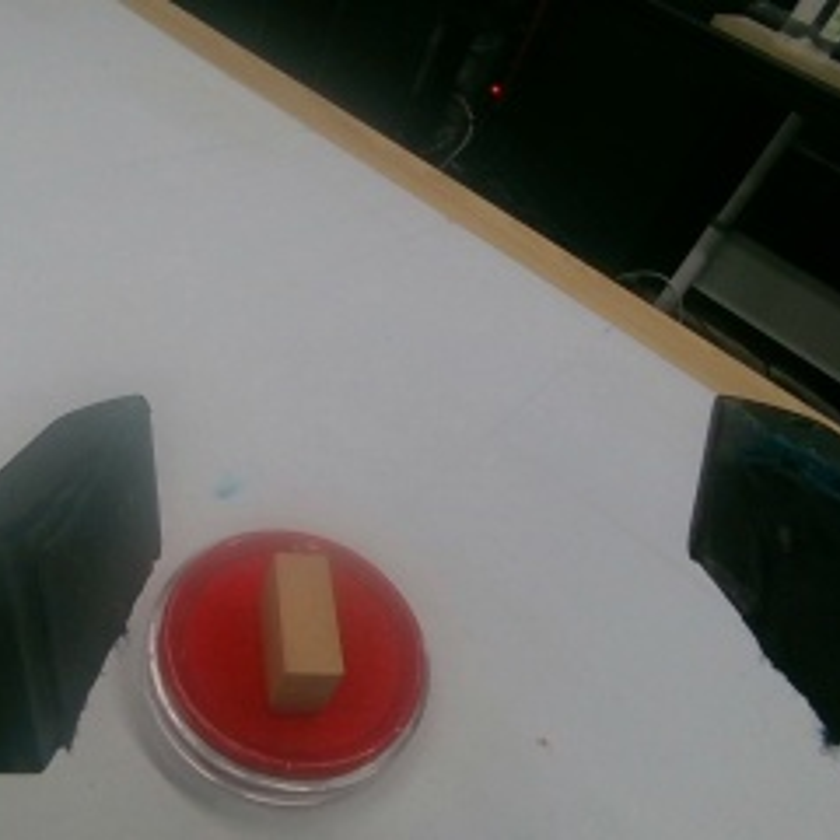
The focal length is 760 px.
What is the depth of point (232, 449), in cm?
27.7
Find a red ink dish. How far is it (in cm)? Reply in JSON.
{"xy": [288, 761], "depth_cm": 18.7}
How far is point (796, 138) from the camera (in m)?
1.395
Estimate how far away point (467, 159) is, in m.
1.875
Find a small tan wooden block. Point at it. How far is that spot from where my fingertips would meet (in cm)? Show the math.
Where the fingertips would meet: at (426, 463), depth ~ 11.2 cm
Small tan wooden block: at (299, 603), depth ~ 19.4 cm
Forward = object depth - fingertip depth = 19.4 - 11.2 = 8.2 cm
Right of the fingertips ~ -2.6 cm
Down from the fingertips ~ 4.0 cm
Distance = sqrt(forward**2 + right**2 + down**2) = sqrt(8.2**2 + (-2.6)**2 + 4.0**2) = 9.5 cm
